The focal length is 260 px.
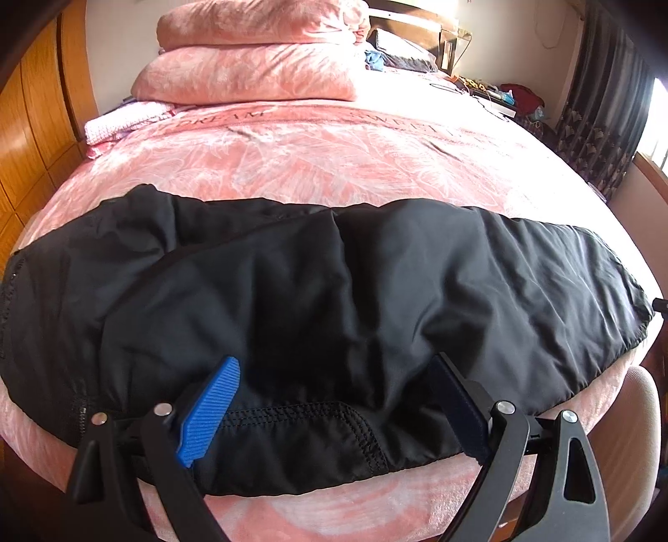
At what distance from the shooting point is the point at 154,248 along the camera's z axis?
0.523 feet

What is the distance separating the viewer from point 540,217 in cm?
28.5

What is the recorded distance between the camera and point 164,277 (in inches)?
5.00

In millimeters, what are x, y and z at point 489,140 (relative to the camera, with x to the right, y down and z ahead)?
(367, -339, 455)

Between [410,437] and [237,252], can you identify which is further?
[237,252]

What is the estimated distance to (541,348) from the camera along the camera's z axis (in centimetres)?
13.4

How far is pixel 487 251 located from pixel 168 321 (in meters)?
0.210

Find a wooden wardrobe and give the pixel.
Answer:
(29,138)

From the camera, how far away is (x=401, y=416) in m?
0.116

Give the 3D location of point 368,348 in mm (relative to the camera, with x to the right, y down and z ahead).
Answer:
(16, 31, 120)

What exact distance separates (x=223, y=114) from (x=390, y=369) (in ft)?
1.956

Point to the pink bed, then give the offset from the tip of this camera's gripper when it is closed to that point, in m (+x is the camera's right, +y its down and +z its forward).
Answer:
(334, 159), offset (0.001, -0.198, 0.177)

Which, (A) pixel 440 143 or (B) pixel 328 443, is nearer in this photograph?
(B) pixel 328 443

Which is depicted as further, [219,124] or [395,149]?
[219,124]

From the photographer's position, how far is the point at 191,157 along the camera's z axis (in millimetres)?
322

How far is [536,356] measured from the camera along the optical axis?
0.130 meters

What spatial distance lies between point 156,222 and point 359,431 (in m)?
0.202

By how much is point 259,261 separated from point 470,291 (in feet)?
0.411

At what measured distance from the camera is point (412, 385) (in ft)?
0.396
